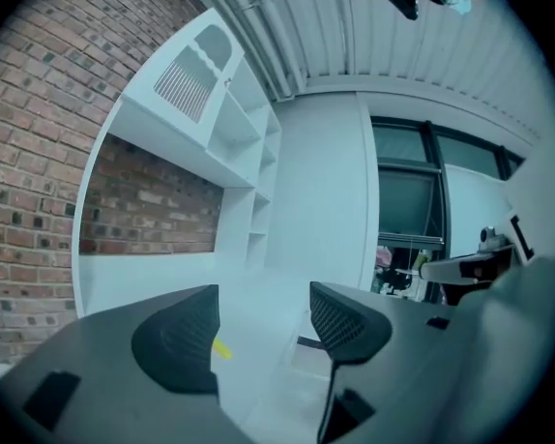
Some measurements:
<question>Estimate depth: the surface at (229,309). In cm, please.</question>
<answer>Its depth is about 39.4 cm.</answer>
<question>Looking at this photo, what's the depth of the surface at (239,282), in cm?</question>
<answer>Around 63.6 cm.</answer>
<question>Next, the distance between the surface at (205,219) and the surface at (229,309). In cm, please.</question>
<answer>Approximately 61.5 cm.</answer>
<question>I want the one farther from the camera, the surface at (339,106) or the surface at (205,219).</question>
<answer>The surface at (339,106) is the more distant one.</answer>
